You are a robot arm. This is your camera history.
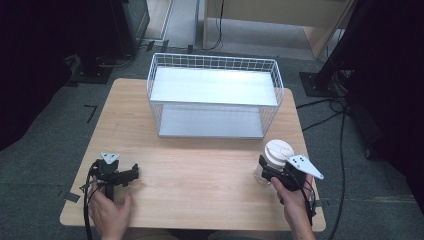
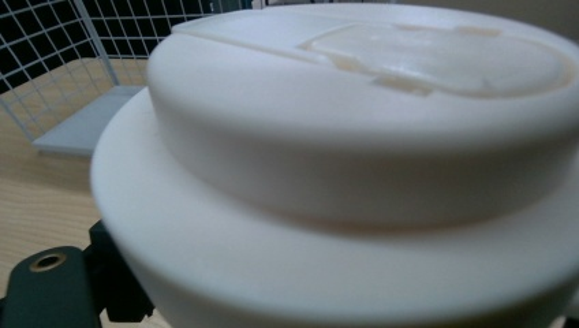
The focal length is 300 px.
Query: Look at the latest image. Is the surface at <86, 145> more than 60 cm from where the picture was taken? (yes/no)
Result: no
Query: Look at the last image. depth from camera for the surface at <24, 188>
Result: around 31.6 cm
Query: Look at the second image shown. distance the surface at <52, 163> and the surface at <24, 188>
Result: around 4.2 cm
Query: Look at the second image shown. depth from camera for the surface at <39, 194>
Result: around 30.5 cm
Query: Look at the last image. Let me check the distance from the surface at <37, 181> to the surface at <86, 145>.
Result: around 6.1 cm
